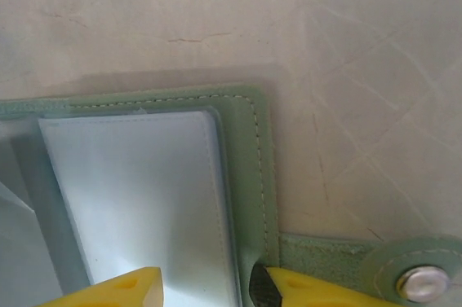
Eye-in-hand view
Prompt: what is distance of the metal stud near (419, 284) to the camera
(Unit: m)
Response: 0.078 m.

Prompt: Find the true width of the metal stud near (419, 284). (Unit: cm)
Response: 1.2 cm.

